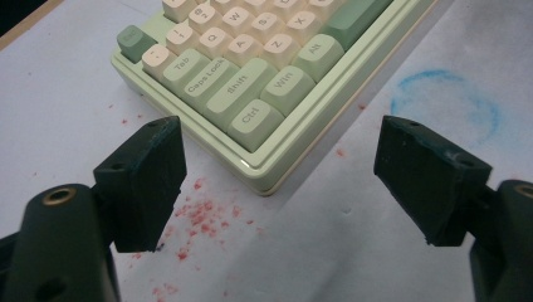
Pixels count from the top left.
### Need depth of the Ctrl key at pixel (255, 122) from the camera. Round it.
~12 cm

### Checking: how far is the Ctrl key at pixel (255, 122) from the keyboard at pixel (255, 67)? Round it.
~3 cm

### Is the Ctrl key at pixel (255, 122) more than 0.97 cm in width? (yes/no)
yes

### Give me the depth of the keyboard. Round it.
~13 cm

